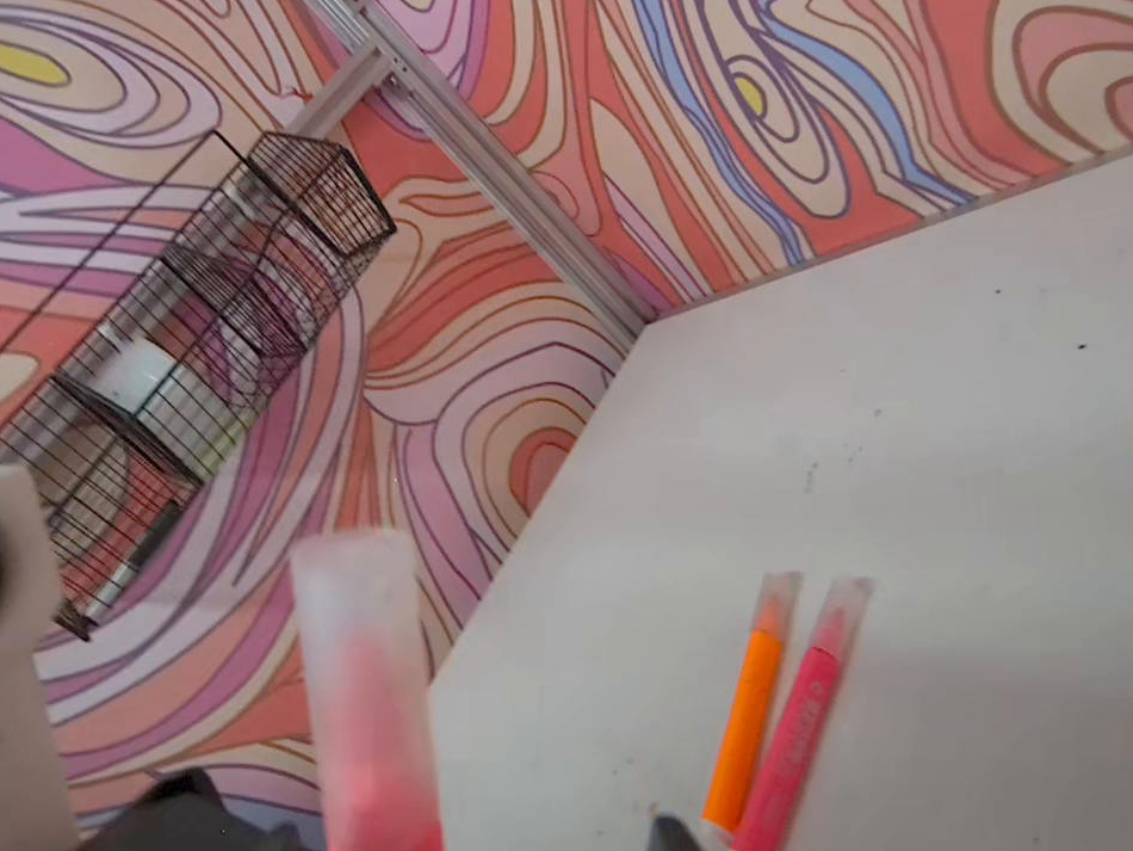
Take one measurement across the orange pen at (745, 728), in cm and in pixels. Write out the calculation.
Actual size ≈ 13.1 cm
Opposite edges: (719, 830), (786, 573)
Apparent size = sqrt((786 - 719)^2 + (830 - 573)^2) = 266 px
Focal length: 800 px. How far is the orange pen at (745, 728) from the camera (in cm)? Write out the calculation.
Depth = focal length * actual size / apparent size = 800 * 13.1 / 266 = 39.4 cm
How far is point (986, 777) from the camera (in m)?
0.298
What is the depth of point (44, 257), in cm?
64.6
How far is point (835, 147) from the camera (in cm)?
60.5
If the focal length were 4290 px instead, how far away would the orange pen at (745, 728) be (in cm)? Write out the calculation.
Depth = focal length * actual size / apparent size = 4290 * 13.1 / 266 = 211.3 cm
